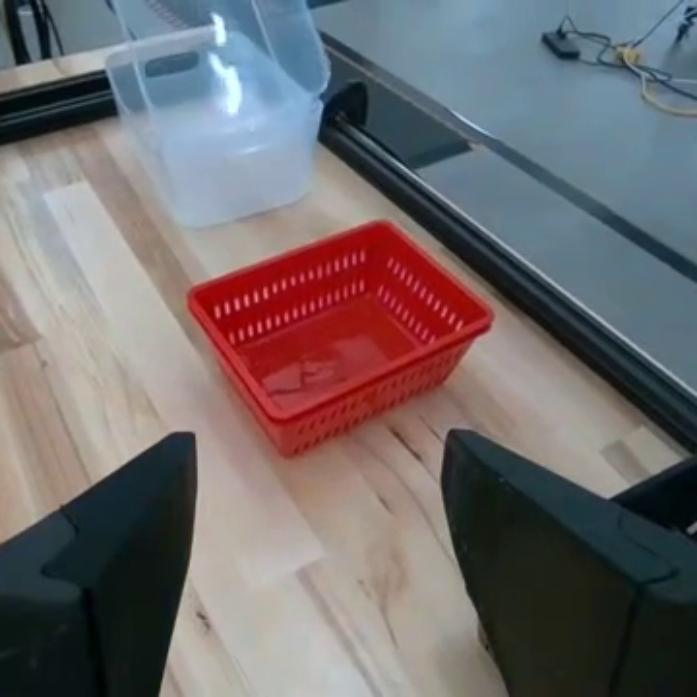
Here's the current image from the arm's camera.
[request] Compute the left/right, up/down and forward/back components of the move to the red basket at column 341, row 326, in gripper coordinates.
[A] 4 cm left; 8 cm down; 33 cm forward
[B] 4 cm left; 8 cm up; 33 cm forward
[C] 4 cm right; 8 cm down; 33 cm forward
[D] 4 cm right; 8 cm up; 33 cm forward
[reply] [C] 4 cm right; 8 cm down; 33 cm forward
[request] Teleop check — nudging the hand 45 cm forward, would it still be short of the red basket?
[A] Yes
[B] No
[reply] [B] No
